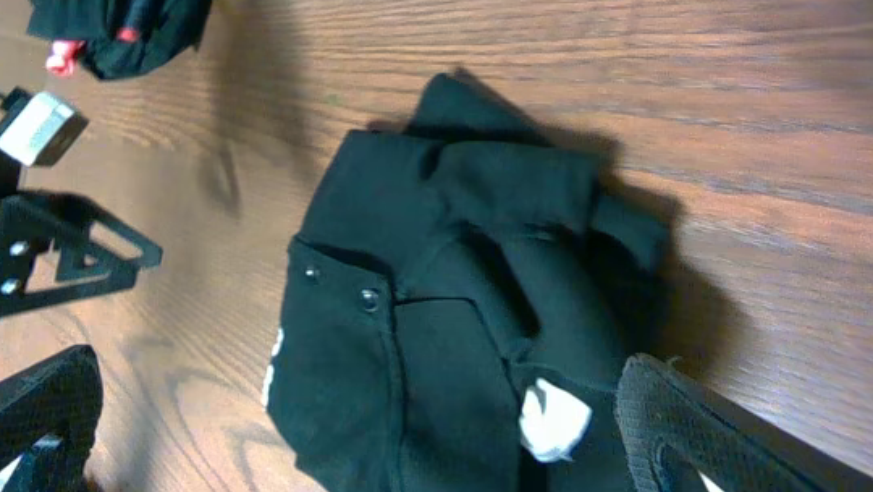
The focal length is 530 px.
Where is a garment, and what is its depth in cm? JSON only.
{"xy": [474, 285], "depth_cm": 24.5}
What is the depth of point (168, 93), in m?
0.56
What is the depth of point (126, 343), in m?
0.56
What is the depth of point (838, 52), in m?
0.20
